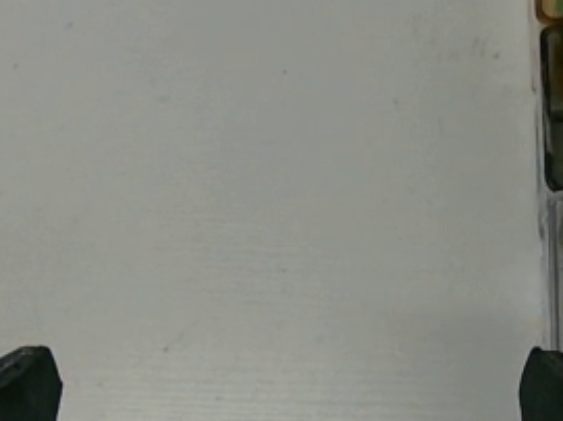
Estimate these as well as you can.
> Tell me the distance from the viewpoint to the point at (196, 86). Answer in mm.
452
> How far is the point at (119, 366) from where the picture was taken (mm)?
393
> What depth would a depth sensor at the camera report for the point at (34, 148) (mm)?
455
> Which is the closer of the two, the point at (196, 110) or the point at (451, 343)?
point at (451, 343)
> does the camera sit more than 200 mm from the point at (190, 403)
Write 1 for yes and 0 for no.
1
